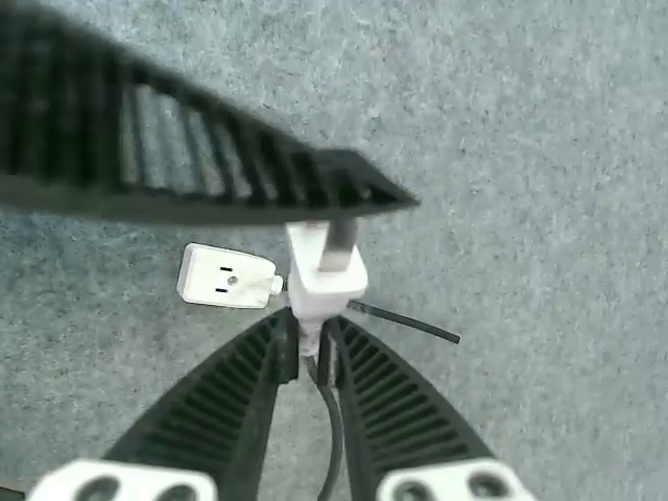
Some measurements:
How far into the scene is the spot at (405, 214), counting from the camera in inches? Leave out the unit.
12.1
Using depth, how far is the spot at (599, 147) from the spot at (239, 372) in inches? Leave out the unit.
13.5
Depth order question: does the spot at (239, 372) come after the spot at (599, 147) going away from the camera? True or false?
False.
quick check: the spot at (641, 137) or the spot at (397, 97) closer to cam?
spot at (397, 97)
What's the distance from my viewpoint to the spot at (466, 281) in inches? Leave out the unit.
12.9
